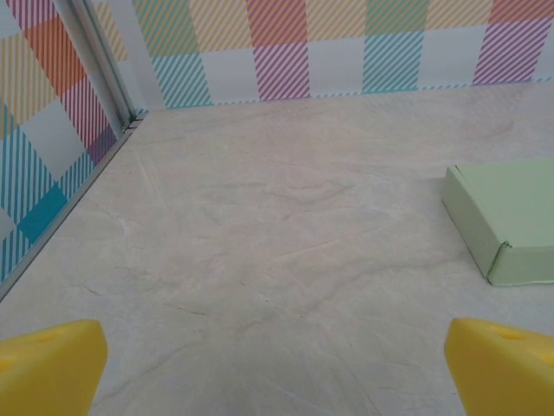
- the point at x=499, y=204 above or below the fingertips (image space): above
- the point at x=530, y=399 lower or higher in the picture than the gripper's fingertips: lower
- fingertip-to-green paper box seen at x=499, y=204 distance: 10.0 inches
